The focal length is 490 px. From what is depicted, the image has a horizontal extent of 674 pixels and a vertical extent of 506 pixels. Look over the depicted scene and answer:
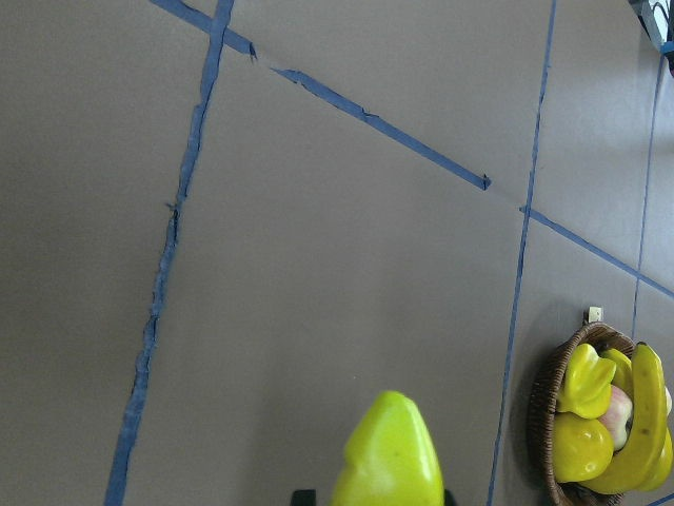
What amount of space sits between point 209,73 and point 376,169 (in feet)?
0.49

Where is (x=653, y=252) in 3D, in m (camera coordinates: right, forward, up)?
(0.557, 0.860, 0.006)

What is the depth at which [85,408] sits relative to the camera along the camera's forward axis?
24.6 centimetres

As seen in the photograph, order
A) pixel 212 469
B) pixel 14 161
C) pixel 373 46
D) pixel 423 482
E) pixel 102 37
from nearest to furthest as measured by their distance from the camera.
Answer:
pixel 423 482, pixel 14 161, pixel 102 37, pixel 212 469, pixel 373 46

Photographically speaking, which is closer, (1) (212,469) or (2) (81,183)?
(2) (81,183)

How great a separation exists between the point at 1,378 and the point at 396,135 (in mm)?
307

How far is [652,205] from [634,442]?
476 mm

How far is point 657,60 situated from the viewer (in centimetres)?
85.6

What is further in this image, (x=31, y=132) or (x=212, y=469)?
(x=212, y=469)

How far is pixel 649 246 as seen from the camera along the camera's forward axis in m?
0.84

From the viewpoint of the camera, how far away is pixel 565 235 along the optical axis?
0.61 m

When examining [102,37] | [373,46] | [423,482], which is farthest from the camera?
[373,46]

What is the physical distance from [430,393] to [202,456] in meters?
0.22

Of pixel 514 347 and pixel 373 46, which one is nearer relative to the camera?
pixel 373 46

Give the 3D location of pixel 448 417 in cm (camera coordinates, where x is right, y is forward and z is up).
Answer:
(10.3, 45.5, -15.1)

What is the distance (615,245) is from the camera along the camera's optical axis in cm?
73.4

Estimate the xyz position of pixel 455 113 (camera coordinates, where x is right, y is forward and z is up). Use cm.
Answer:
(10.8, 45.1, 13.1)

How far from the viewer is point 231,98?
0.30 metres

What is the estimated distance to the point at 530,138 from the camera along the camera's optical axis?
54.7cm

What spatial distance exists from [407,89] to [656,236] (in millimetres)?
697

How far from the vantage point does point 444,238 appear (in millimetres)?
445

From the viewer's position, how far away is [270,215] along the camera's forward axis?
31.7cm
